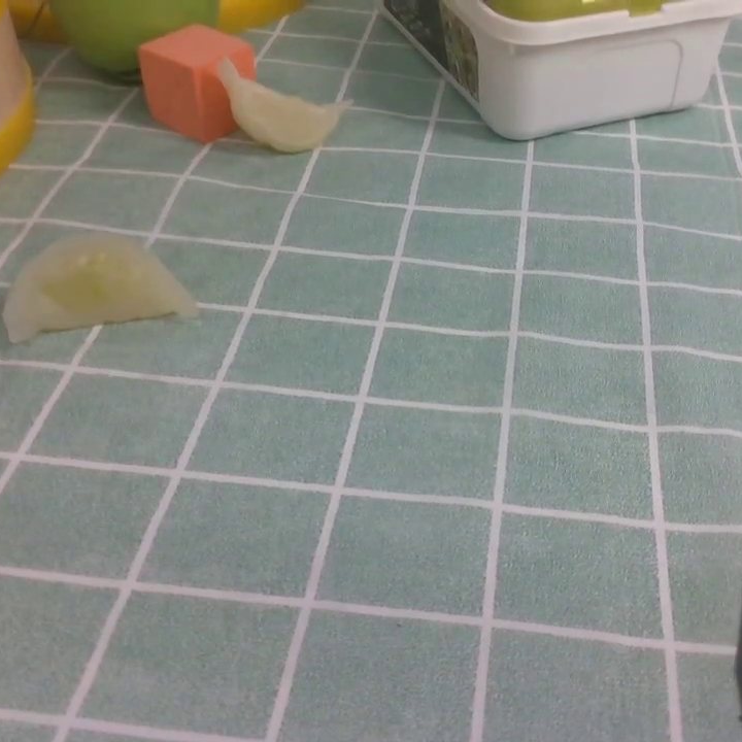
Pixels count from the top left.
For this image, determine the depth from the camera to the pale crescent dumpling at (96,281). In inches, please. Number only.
12.6
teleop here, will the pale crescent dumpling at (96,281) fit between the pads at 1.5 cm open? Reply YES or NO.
NO
